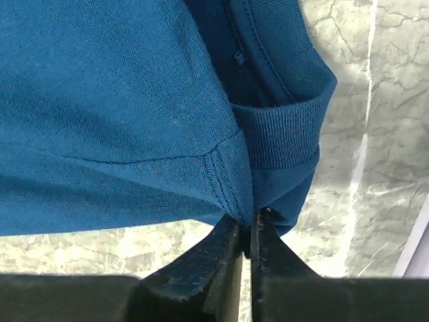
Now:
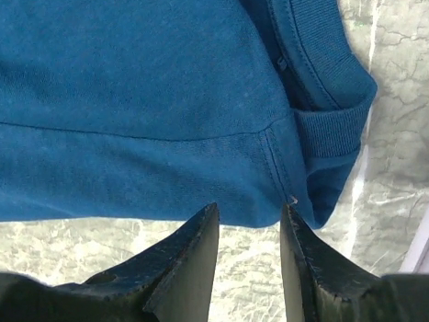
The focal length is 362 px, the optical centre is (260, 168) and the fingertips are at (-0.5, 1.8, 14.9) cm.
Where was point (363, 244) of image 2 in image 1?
[361, 236]
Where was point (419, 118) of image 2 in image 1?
[420, 104]
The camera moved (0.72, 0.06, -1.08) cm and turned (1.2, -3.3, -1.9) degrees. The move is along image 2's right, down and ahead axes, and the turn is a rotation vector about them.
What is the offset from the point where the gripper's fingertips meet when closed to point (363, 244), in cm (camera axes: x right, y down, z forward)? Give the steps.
Same point in image 1: (361, 236)
Lens distortion: small
With the camera's turn undone = (361, 236) rotated by (-1.2, 3.3, 1.9) degrees = (382, 249)
Parallax in x = 382 - 363 = 19 px
Pixels from centre = 382 - 260 = 122 px
Depth = (focal length * move right - pixels from centre * move ahead) / parallax = (362 * 0.72 - 122 * (-1.08)) / 19 = (260.64 - (-131.76)) / 19 = 392.4 / 19 = 20.7 cm
Right of the camera = (x - centre x) * depth / focal length = (363 - 260) * 20.7 / 362 = 5.9 cm
Down from the camera = (y - centre y) * depth / focal length = (244 - 168) * 20.7 / 362 = 4.3 cm
Offset = (right, down, depth) - fingertips = (5.9, 4.3, 20.7) - (-0.5, 1.8, 14.9) = (6.4, 2.5, 5.8) cm
Is that point where the fingertips would close? no
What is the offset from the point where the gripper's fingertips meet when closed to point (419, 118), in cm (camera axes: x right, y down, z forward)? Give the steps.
Same point in image 1: (420, 104)
Lens distortion: small
With the camera's turn undone = (420, 104) rotated by (-1.2, 3.3, 1.9) degrees = (447, 116)
Parallax in x = 447 - 419 = 28 px
Pixels from centre = 447 - 260 = 187 px
Depth = (focal length * move right - pixels from centre * move ahead) / parallax = (362 * 0.72 - 187 * (-1.08)) / 28 = (260.64 - (-201.96)) / 28 = 462.6 / 28 = 16.5 cm
Right of the camera = (x - centre x) * depth / focal length = (419 - 260) * 16.5 / 362 = 7.2 cm
Down from the camera = (y - centre y) * depth / focal length = (118 - 168) * 16.5 / 362 = -2.3 cm
Offset = (right, down, depth) - fingertips = (7.2, -2.3, 16.5) - (-0.5, 1.8, 14.9) = (7.7, -4.1, 1.6) cm
Is that point where the fingertips would close? no
